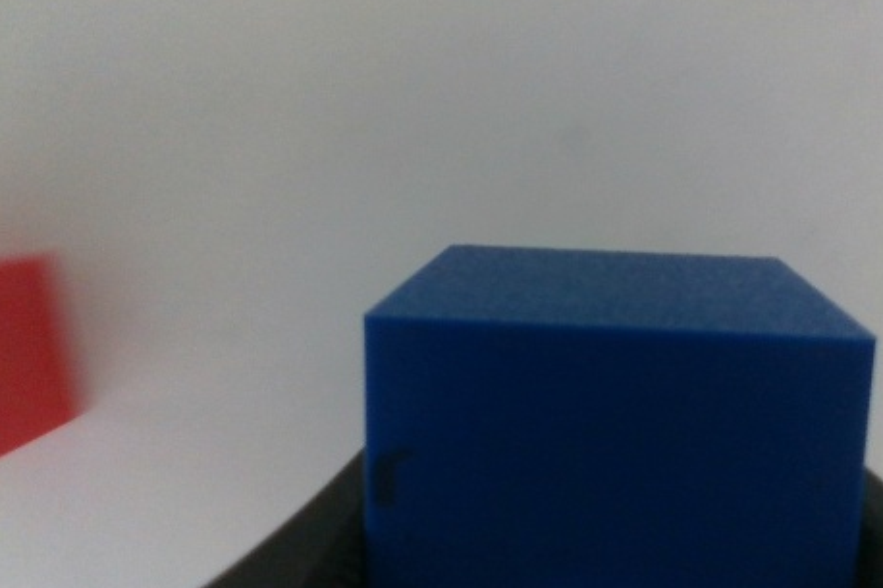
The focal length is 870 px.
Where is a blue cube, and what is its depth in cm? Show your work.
Pixel: (608, 450)
Edges: (367, 433), (866, 433)
Span in the image = 866 - 367 = 499 px
True span ≈ 5.4 cm
Depth = focal length · true span / span in the image = 870 · 5.4 / 499 = 9.4 cm
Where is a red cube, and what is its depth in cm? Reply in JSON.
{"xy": [6, 353], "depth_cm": 23.3}
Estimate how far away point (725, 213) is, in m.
0.256
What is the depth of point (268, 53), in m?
0.249
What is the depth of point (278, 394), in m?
0.255
